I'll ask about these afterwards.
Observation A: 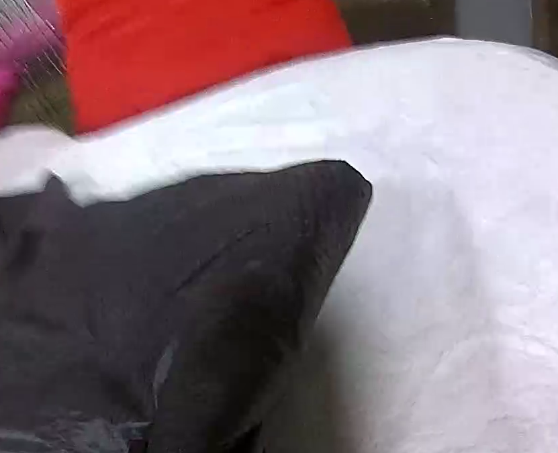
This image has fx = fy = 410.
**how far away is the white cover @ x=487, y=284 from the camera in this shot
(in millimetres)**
Depth: 173 millimeters.

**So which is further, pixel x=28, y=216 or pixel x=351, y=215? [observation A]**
Pixel x=28, y=216, by depth.

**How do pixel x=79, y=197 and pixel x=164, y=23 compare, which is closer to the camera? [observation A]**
Closer: pixel x=79, y=197

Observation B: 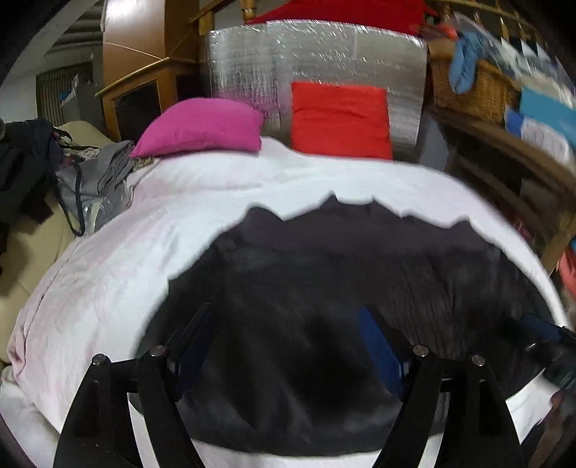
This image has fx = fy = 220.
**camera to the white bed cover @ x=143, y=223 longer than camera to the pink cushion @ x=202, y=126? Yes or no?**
No.

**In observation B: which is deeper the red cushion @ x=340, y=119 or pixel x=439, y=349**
The red cushion @ x=340, y=119, I'd say.

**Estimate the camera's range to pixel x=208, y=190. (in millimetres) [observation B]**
557 millimeters from the camera.

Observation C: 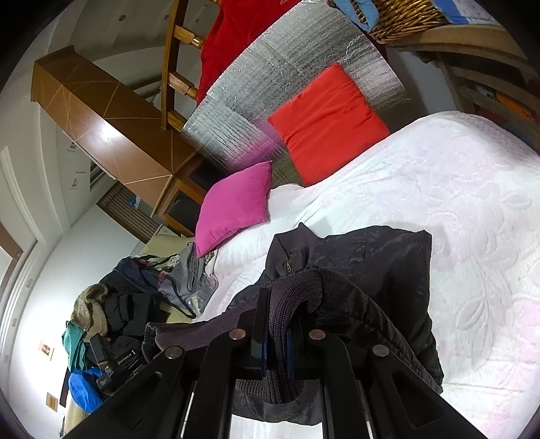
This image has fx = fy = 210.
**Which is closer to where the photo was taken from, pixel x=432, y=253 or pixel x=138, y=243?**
Pixel x=432, y=253 is closer to the camera.

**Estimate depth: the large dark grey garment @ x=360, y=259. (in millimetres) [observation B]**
Close to 250 millimeters.

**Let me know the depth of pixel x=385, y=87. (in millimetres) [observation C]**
554 millimeters.

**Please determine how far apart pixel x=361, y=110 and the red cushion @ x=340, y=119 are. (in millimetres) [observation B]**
Roughly 102 millimeters.

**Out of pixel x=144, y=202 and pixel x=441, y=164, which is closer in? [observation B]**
Should be pixel x=144, y=202.

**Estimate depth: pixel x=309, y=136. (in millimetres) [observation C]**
The depth is 700 millimeters.

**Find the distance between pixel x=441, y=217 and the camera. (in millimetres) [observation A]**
Estimated at 210 millimeters.

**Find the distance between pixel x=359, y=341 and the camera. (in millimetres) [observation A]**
It's roughly 169 millimeters from the lens.

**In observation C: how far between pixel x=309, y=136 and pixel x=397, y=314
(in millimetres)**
They're about 677 millimeters apart.

